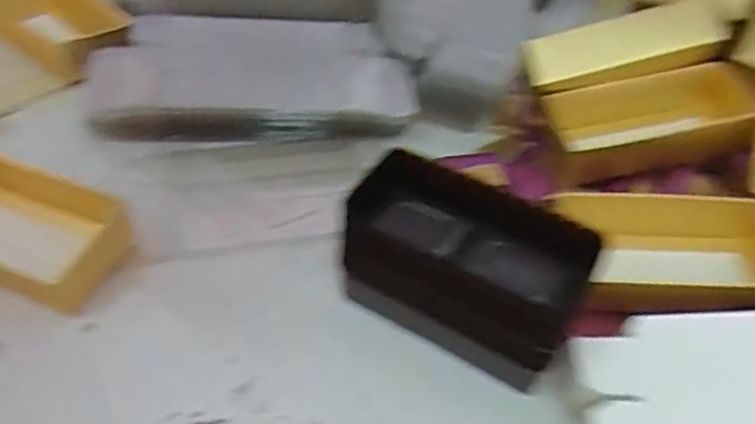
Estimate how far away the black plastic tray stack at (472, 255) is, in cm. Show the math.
Endpoints: (345, 205), (577, 307)
Real size ≈ 12.2 cm
Size in the image = √((577 − 345)² + (307 − 205)²) = 253 px
Focal length ≈ 650 px
Distance = focal length × real size / size in the image = 650 × 12.2 / 253 = 31.3 cm
